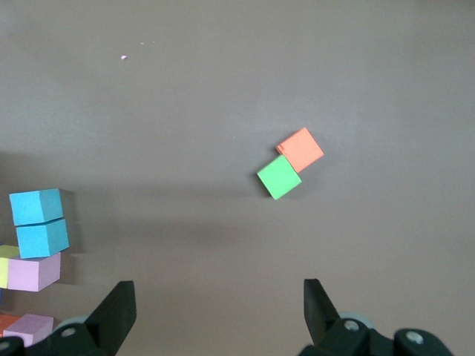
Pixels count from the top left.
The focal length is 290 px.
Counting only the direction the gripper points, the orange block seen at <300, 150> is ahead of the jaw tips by 35.7 centimeters.
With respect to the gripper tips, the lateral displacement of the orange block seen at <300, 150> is 12.4 centimeters to the right.
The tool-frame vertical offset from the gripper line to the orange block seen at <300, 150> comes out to 7.0 centimeters up.
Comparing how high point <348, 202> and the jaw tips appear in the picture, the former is higher.
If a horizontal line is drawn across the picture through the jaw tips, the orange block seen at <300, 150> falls above it.
